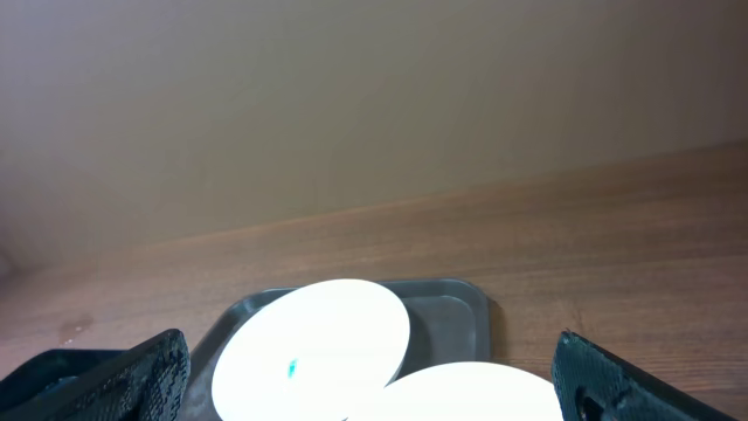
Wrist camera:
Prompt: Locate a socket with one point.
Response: can't see any socket

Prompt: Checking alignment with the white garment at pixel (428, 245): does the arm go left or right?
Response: no white garment in this image

